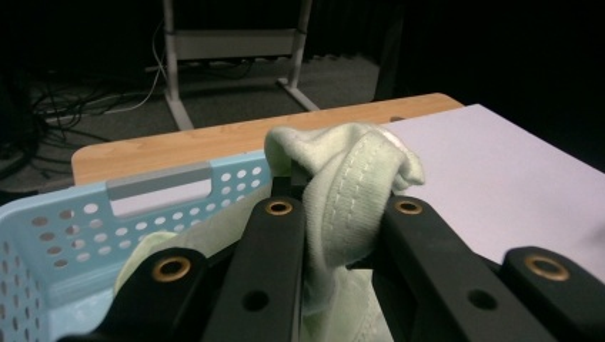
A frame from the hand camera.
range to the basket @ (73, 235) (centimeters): 23.3
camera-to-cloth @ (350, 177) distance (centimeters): 8.1
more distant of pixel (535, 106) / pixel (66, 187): pixel (66, 187)
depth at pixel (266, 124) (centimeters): 52.9
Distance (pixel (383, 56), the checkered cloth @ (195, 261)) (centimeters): not in view
